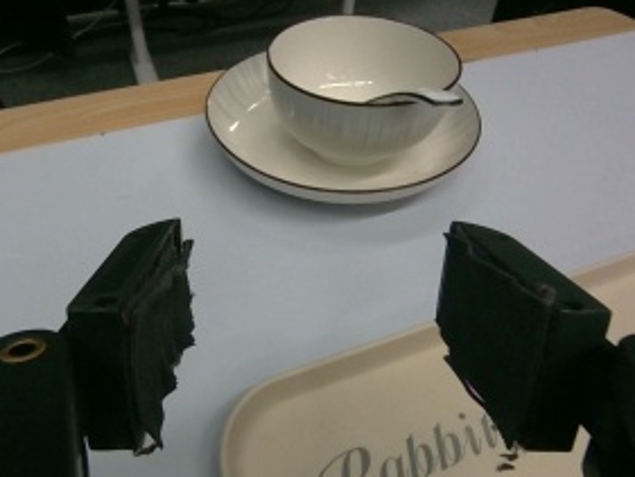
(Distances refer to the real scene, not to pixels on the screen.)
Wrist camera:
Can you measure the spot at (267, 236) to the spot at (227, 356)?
My estimate is 8.1 cm.

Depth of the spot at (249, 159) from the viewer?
I'd say 31.3 cm.

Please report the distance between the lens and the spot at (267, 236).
Depth: 28.7 cm.

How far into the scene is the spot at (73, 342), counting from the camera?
It's about 6.9 cm away.

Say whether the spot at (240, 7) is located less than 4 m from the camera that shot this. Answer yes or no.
Yes.

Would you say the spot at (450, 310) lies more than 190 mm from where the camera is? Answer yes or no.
No.

